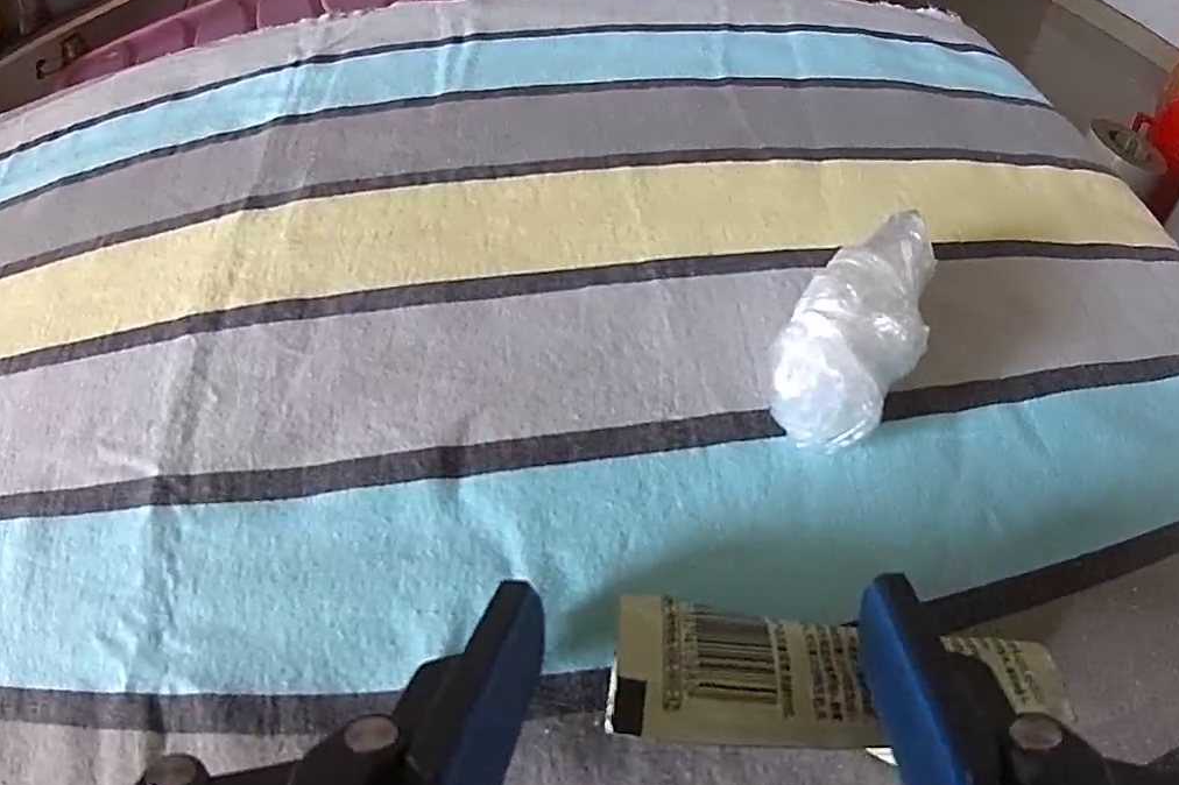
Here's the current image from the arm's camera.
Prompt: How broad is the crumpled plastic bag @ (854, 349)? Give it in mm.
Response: Width-wise, the crumpled plastic bag @ (854, 349) comes in at 29 millimetres.

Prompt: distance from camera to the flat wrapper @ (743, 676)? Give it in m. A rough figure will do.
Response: The flat wrapper @ (743, 676) sits 0.11 metres from the camera.

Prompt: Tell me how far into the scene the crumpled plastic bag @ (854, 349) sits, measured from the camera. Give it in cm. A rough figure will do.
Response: Seen from the camera, the crumpled plastic bag @ (854, 349) lies at a depth of 14 centimetres.

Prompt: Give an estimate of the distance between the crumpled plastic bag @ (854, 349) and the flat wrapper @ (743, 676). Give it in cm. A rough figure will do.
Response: Measured point to point, the crumpled plastic bag @ (854, 349) and the flat wrapper @ (743, 676) are 7 centimetres apart.

